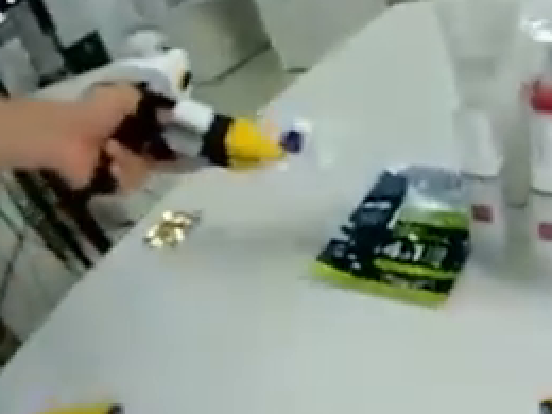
ok so the spot at pixel (319, 35) and the spot at pixel (347, 213), which one is further away from the camera in this shot
The spot at pixel (319, 35).

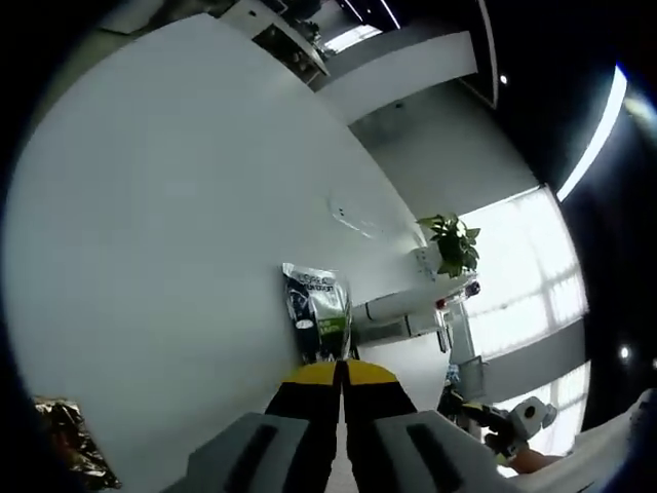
ok so the spot at pixel (271, 431) and the spot at pixel (497, 207), which one is further away from the camera in this shot
The spot at pixel (497, 207).

